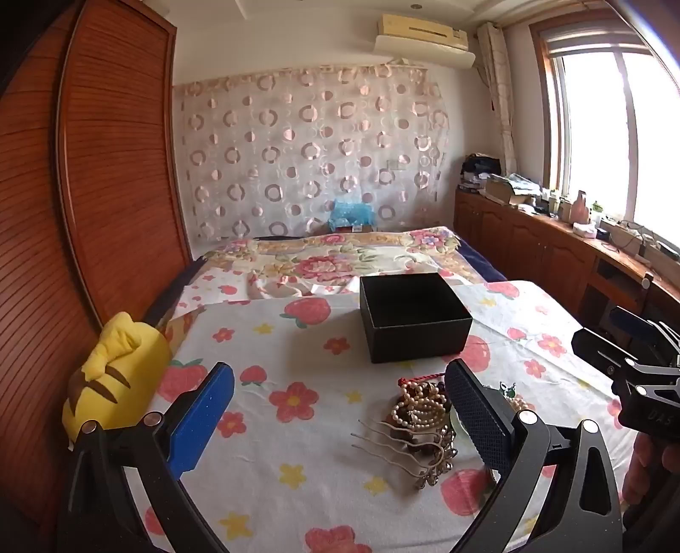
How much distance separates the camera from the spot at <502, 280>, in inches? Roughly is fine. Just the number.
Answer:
41
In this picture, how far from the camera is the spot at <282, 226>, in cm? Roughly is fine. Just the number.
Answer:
215
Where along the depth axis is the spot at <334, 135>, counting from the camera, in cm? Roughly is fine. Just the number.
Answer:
184
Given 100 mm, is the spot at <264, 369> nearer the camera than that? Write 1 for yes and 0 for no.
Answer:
0
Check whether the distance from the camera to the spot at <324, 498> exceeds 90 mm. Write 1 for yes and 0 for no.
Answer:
1
